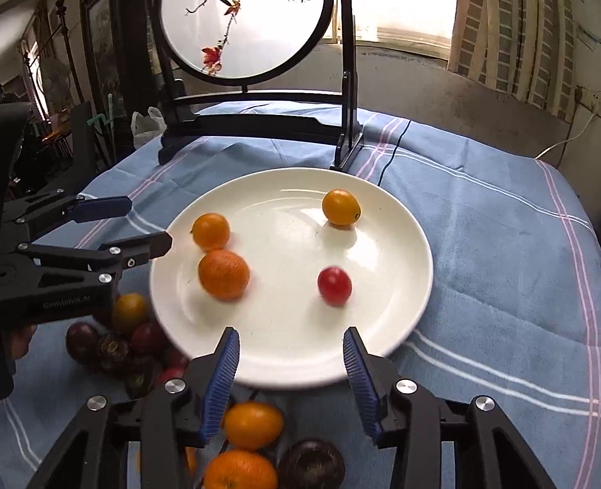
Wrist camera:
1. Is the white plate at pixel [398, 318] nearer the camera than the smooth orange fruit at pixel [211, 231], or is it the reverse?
That would be the white plate.
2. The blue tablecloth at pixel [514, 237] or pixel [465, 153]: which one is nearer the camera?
Should be the blue tablecloth at pixel [514, 237].
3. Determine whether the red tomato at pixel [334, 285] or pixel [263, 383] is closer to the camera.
The nearer one is pixel [263, 383].
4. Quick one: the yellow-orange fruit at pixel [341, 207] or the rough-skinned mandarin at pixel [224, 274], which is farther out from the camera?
The yellow-orange fruit is farther.
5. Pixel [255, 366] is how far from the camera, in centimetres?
About 18.1 cm.
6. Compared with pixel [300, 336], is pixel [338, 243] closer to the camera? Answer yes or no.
no
